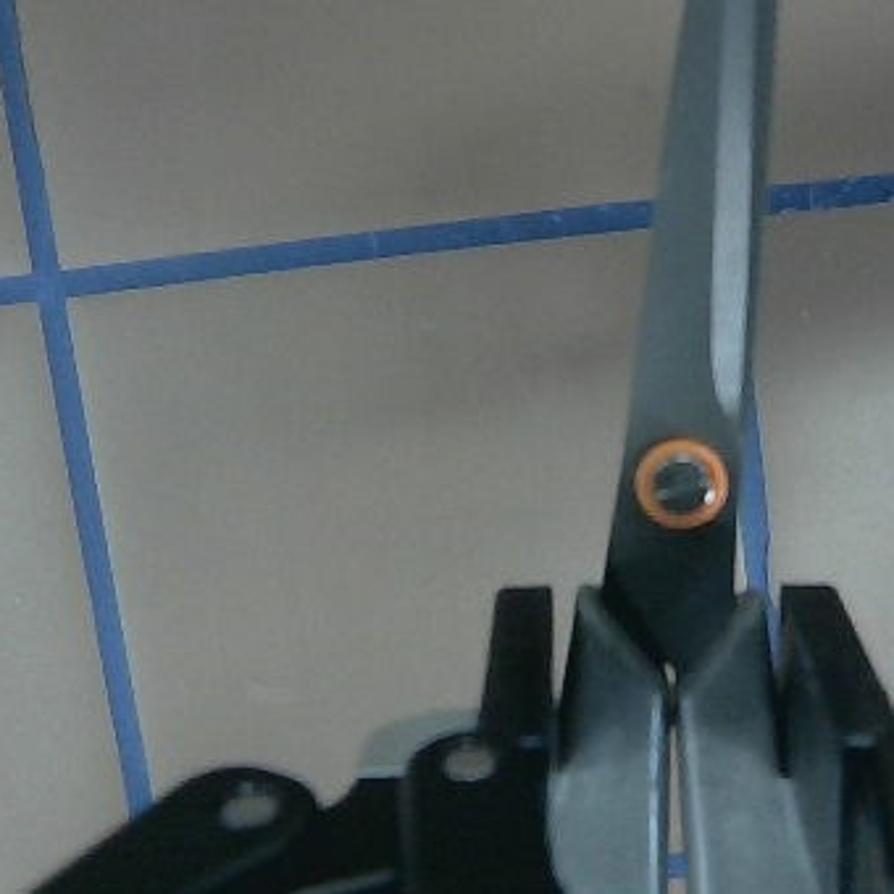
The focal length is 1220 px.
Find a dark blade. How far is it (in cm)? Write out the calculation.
Location: (663, 577)
Edges: (658, 204), (760, 212)
Apparent span = √((760 - 658)² + (212 - 204)²) = 102 px
Physical span ≈ 1.2 cm
Distance = focal length × physical span / apparent span = 1220 × 1.2 / 102 = 14.4 cm
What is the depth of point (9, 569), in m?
0.444
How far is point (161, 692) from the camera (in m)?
0.446
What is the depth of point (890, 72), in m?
0.412
